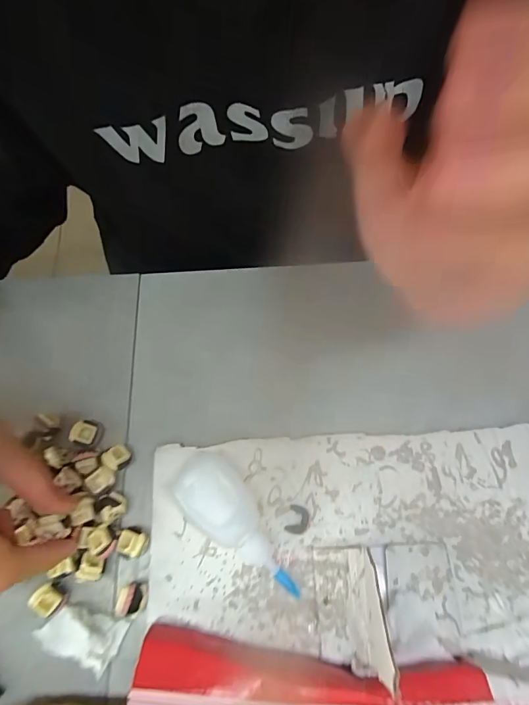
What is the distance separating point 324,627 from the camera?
213 mm

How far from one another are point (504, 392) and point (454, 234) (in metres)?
0.16

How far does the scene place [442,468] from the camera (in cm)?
24.7

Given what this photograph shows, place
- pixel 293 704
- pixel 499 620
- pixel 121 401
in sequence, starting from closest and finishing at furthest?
pixel 293 704 → pixel 499 620 → pixel 121 401

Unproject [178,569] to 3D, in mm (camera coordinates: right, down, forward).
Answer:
(-50, 126, 231)

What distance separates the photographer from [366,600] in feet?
0.67

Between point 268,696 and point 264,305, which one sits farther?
point 264,305

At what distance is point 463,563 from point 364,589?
64 millimetres

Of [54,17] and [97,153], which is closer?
[54,17]

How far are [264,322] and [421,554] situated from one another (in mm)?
172

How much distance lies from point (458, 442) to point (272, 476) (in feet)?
0.39

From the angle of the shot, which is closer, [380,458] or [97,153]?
[380,458]

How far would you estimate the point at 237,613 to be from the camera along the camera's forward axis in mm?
221

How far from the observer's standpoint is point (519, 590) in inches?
8.65

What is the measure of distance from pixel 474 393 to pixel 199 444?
0.18 m

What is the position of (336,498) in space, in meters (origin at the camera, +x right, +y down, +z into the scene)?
(0.044, 0.088, 0.242)

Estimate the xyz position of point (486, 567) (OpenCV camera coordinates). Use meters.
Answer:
(0.126, 0.122, 0.226)

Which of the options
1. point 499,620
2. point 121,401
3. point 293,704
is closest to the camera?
point 293,704

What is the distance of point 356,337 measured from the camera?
0.28 meters

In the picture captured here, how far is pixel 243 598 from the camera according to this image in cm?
22.3

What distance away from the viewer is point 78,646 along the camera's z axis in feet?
0.71

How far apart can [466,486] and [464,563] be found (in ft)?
0.14

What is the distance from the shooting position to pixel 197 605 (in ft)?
0.73
